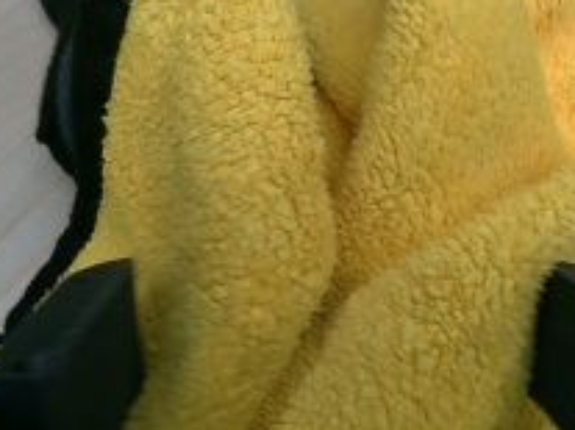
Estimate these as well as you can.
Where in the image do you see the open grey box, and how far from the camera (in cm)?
I can't tell, because I don't see any open grey box.

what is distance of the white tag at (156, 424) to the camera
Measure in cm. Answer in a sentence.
I don't see the white tag anywhere in the frame.

